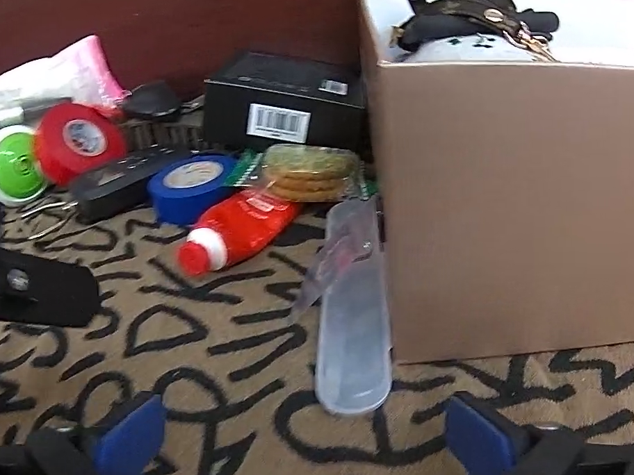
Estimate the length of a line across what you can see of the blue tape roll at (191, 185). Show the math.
True span ≈ 4.5 cm
Opposite edges: (153, 205), (224, 179)
Apparent span = √((224 − 153)² + (205 − 179)²) = 76 px
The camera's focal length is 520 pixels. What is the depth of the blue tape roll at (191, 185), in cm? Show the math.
Depth = focal length × true span ÷ apparent span = 520 × 4.5 ÷ 76 = 30.8 cm
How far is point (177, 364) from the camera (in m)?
0.207
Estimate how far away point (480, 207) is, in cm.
15.4
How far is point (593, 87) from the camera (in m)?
0.124
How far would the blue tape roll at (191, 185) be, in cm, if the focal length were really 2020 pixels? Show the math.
Depth = focal length × true span ÷ apparent span = 2020 × 4.5 ÷ 76 = 119.6 cm
